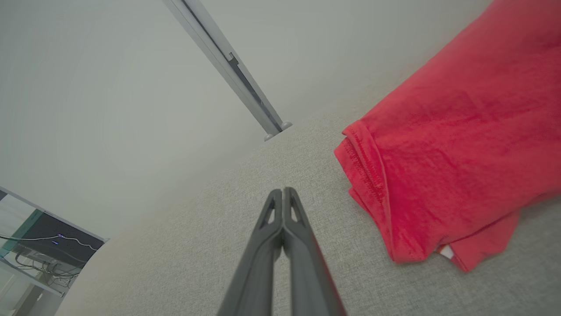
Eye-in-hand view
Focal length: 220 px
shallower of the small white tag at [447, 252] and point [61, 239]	the small white tag at [447, 252]
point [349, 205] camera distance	22.2 cm
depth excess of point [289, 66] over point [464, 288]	48.5 cm
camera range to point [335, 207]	22.9 cm
